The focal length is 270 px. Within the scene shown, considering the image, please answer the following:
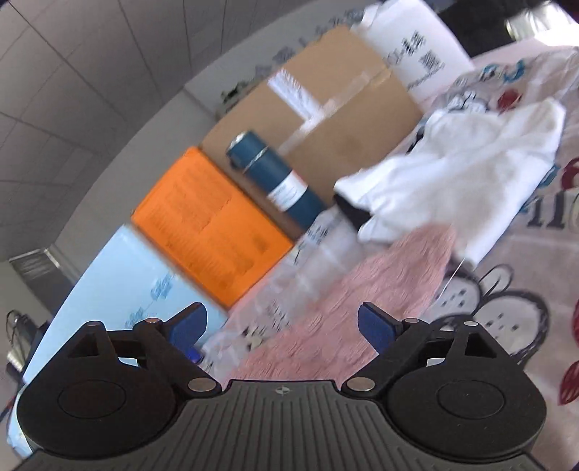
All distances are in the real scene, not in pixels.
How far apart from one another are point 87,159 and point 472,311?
3.892 m

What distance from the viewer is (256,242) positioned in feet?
1.716

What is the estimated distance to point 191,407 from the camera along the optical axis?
48 millimetres

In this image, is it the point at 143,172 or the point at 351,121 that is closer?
the point at 351,121

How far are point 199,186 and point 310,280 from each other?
291 millimetres

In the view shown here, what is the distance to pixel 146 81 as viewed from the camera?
2544 mm

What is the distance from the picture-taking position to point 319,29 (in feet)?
12.135

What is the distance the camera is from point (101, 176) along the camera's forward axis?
3.436m

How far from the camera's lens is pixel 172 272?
18.38 inches

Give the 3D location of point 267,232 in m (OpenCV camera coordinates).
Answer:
(-0.024, -0.018, 0.520)

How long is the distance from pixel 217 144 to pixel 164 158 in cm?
369.7

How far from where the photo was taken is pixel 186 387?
0.182ft

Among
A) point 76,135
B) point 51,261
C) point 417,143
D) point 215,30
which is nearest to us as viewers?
point 417,143

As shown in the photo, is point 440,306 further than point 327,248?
No

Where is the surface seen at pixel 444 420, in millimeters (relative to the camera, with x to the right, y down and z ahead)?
(35, 38, 40)

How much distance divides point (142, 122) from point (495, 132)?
426.8 centimetres

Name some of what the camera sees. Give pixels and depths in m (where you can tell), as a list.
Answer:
- pink sweater [362, 290]
- white garment [452, 174]: 0.231 m

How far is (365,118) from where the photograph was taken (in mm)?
480
